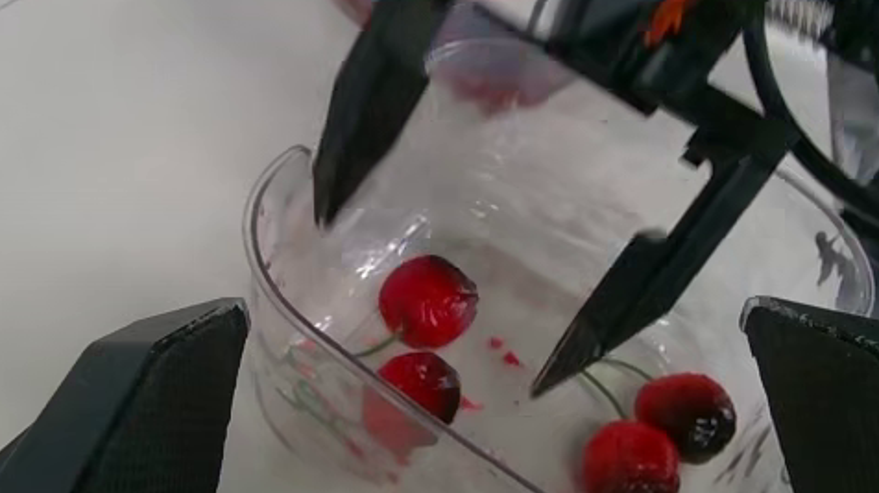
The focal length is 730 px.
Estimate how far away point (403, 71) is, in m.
0.180
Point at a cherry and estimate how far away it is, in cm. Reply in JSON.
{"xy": [427, 300], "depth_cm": 24.3}
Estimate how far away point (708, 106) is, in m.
0.162
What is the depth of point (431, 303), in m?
0.242
